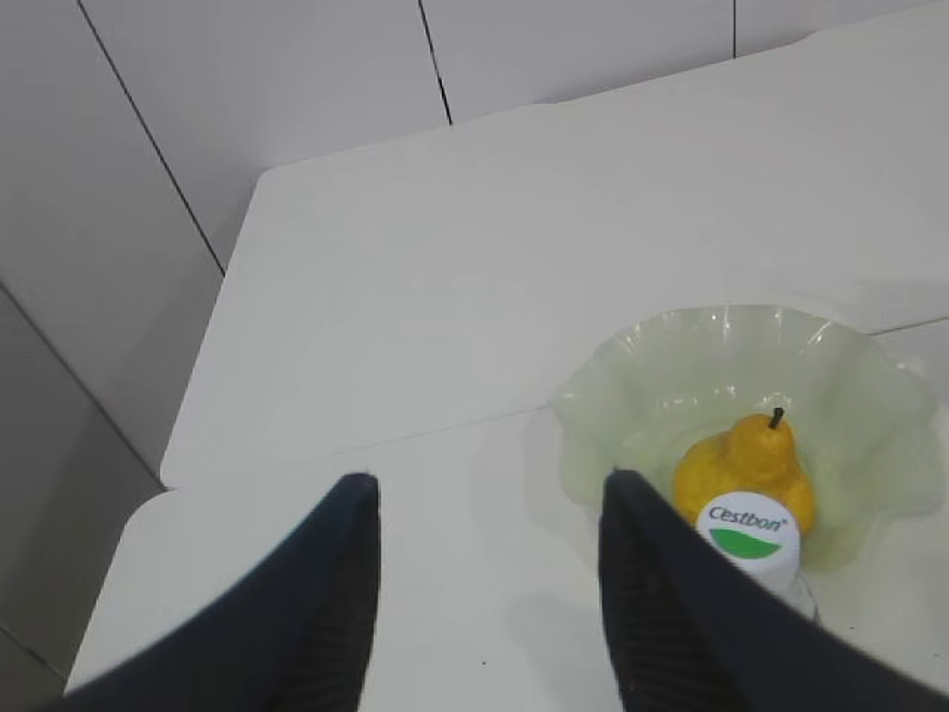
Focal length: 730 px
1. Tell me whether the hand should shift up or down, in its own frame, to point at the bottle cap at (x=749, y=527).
Down.
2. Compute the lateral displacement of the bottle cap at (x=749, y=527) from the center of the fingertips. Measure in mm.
Right by 87mm.
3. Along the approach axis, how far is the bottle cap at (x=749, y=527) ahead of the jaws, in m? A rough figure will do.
0.10m.
